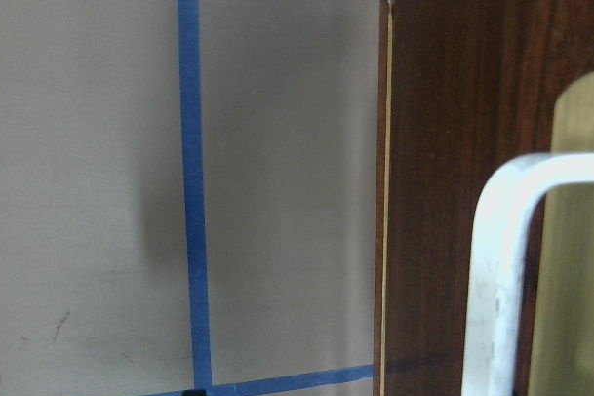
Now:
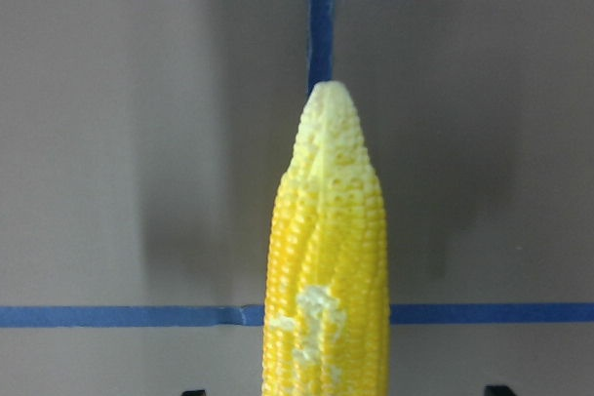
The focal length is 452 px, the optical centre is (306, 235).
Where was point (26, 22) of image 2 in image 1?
out of view
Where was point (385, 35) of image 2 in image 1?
out of view
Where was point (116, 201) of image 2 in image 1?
out of view
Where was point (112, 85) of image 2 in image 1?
out of view
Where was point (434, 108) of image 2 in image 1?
out of view
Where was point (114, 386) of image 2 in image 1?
out of view
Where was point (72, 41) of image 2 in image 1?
out of view
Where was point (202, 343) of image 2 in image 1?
out of view
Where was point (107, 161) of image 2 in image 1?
out of view
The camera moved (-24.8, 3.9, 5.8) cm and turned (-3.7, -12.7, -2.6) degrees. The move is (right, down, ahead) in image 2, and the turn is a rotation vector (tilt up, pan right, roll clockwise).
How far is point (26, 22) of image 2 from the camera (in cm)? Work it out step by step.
Match in image 1: out of view, so can't triangulate
Depth by eye ≈ 17.2 cm
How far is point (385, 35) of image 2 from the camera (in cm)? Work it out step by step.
Match in image 1: out of view, so can't triangulate
Depth by eye ≈ 17.9 cm
